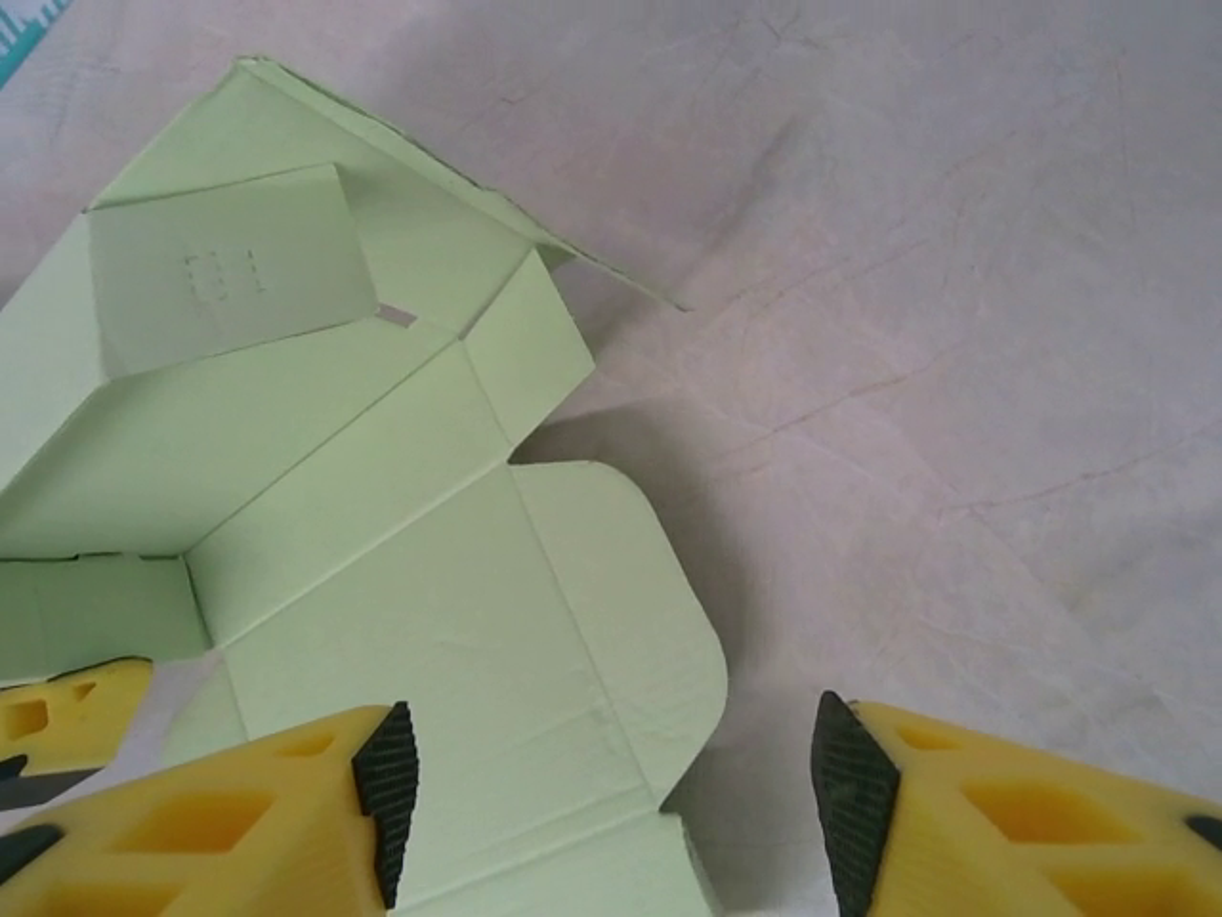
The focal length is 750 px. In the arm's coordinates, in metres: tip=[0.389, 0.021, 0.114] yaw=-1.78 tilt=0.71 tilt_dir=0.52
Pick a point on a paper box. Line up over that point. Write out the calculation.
Paper box: pixel (281, 358)
Spot straight below the gripper: (827, 621)
Offset right in the image ~ -0.124 m
Offset up in the image ~ 0.069 m
Image right, in the arm's axes = (cos(yaw), sin(yaw)) = (cos(-1.78), sin(-1.78)) = (-0.208, -0.978)
Image up, in the arm's axes = (-sin(yaw), cos(yaw)) = (0.978, -0.208)
Move = offset right * image right + offset up * image up = -0.124 * (-0.208, -0.978) + 0.069 * (0.978, -0.208) = (0.093, 0.107) m
Goal = tip + move = (0.389, 0.021) + (0.093, 0.107) = (0.482, 0.128) m
Length of the move = sqrt(0.093**2 + 0.107**2) = 0.142 m
Lined up already (within 0.02 m)? 0.142 >= 0.02, so no
